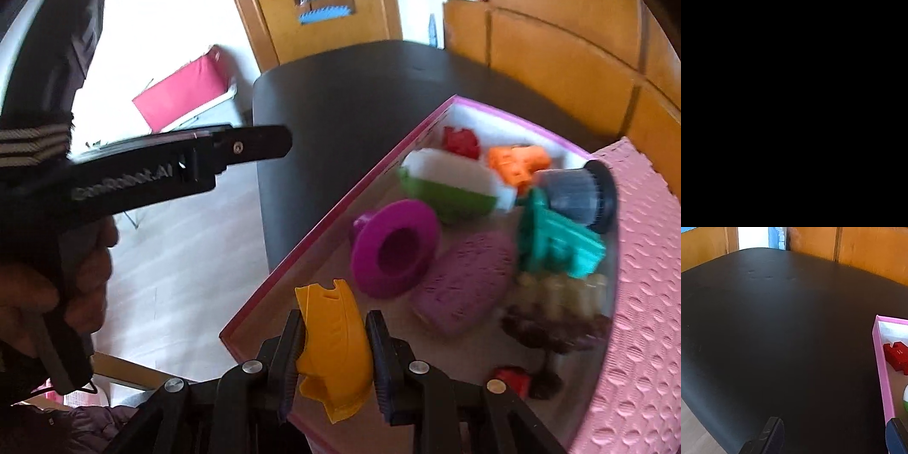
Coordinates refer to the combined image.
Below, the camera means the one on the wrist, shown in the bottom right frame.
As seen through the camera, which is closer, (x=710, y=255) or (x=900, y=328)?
(x=900, y=328)

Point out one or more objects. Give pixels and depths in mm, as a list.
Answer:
- black table (773,330): 365 mm

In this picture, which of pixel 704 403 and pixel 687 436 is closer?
pixel 704 403

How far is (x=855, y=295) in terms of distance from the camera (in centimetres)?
46.8

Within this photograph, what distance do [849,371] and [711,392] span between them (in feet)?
0.634

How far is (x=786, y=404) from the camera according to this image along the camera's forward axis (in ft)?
0.813

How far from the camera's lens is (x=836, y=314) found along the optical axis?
0.403m

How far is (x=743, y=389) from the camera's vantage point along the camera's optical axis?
0.270 m

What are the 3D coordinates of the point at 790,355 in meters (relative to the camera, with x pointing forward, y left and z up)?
(0.315, 0.006, -0.022)

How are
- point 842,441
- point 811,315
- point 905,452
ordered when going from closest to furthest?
point 905,452 → point 842,441 → point 811,315

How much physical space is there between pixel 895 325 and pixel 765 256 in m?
0.563

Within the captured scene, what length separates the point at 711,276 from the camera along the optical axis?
1.948 ft

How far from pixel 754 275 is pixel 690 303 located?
0.627 feet

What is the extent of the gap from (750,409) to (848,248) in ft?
1.892

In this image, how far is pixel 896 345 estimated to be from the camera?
0.253 meters

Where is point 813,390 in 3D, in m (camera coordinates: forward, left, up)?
(0.261, -0.023, -0.062)

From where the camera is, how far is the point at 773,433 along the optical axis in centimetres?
9.8

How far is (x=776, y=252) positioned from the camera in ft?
2.463
